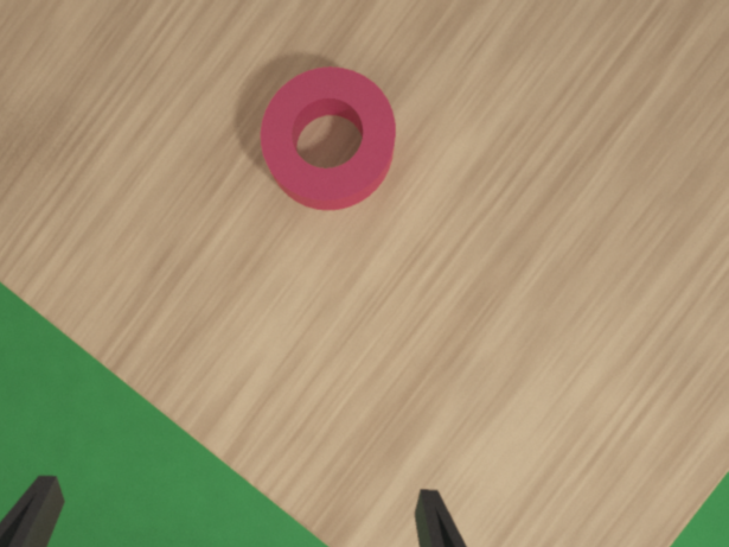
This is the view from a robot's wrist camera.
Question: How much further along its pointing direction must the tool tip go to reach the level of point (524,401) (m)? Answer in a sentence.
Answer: Counting only the direction the gripper points, point (524,401) is ahead of the jaw tips by 0.122 metres.

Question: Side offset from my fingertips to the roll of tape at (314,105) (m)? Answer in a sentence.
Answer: Taken left-right from the claw, the roll of tape at (314,105) is located 0.014 metres to the right.

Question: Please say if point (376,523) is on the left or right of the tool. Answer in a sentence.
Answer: To bring the tool in line with point (376,523), nudge it right.

